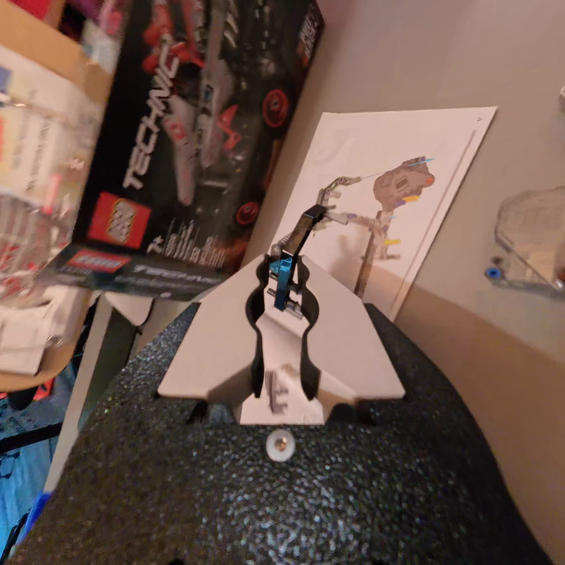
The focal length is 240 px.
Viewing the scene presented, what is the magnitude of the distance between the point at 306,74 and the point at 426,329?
25.5 centimetres

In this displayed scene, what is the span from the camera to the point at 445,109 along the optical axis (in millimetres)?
162

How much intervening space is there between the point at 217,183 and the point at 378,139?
0.133 m

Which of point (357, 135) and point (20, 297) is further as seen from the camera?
point (20, 297)

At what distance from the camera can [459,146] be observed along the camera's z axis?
154 millimetres

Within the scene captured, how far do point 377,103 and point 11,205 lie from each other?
32.3 cm

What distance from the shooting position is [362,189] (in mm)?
188

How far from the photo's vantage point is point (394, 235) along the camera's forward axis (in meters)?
0.170

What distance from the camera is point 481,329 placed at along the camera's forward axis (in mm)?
139

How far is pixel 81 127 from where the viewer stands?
174 millimetres

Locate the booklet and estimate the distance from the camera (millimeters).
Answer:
(428, 153), 164 millimeters

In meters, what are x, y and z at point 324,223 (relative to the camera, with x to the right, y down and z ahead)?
(0.036, -0.050, 0.203)

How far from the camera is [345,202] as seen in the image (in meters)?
0.195

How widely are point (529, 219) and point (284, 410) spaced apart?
18.4cm

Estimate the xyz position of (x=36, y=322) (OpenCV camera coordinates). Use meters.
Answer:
(-0.239, 0.038, 0.230)

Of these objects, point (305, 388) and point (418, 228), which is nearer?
point (305, 388)

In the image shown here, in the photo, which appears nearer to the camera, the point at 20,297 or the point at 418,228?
the point at 418,228

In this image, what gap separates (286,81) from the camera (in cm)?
21.6
